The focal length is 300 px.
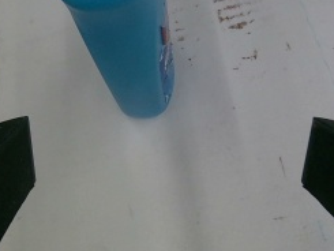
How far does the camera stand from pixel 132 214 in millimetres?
236

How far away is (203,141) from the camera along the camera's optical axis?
0.250m

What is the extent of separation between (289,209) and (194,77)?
0.425 feet

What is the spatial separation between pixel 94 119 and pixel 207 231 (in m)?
0.130

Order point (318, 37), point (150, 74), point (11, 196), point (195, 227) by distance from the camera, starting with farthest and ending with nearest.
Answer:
point (318, 37)
point (195, 227)
point (150, 74)
point (11, 196)

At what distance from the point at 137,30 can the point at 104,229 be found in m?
0.164

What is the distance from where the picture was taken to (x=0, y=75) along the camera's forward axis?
0.271 m

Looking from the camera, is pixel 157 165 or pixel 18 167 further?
pixel 157 165

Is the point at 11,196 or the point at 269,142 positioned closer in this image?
the point at 11,196

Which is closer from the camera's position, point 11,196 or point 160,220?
point 11,196

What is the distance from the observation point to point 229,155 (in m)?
0.246

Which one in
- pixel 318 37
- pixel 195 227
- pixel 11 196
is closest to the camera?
pixel 11 196

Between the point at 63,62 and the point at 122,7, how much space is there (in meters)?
0.178

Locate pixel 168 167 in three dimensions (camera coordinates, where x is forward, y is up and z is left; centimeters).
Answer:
(24.5, -3.4, -0.1)

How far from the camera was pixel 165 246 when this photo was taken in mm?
230

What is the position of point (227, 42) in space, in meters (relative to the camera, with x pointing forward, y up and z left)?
(0.272, 0.075, -0.054)

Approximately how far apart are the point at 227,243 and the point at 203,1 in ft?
0.703

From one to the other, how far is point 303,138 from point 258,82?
0.058 metres

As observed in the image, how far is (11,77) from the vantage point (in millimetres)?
270

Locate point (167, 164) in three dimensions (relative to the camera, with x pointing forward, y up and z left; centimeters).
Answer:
(24.5, -3.2, 0.1)

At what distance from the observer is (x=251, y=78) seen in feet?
0.861

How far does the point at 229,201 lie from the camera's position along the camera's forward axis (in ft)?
0.777

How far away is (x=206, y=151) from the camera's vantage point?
0.247 metres
